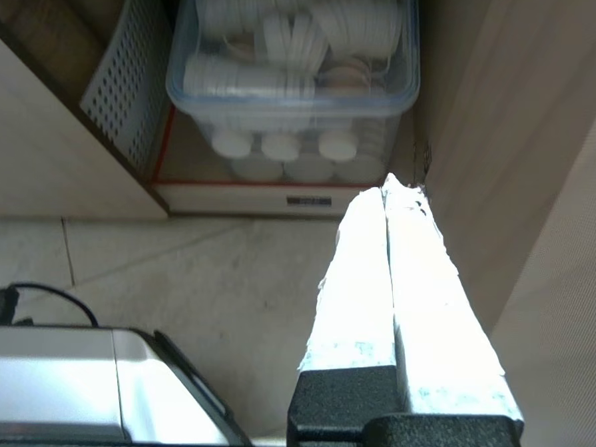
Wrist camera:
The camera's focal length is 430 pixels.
Q1. Which is further off, the box at pixel (x=294, y=67) or the point at (x=44, y=92)?
A1. The box at pixel (x=294, y=67).

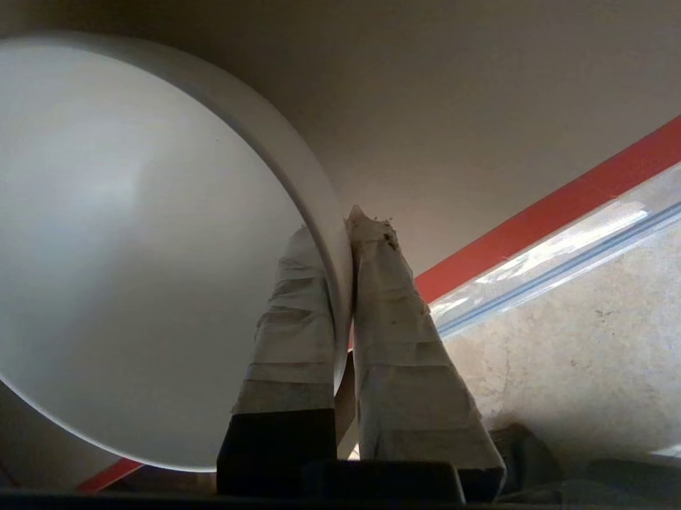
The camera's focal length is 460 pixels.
Q2. Which is further off, the dish at pixel (x=93, y=234) or the point at (x=492, y=337)?
A2. The point at (x=492, y=337).

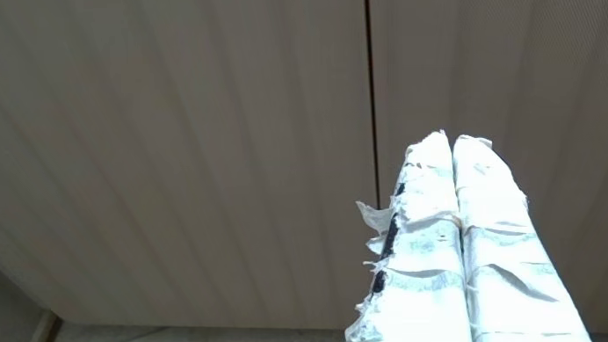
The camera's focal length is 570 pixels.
Q3. Which is further off, the point at (x=426, y=110) or the point at (x=173, y=150)?
A3. The point at (x=173, y=150).

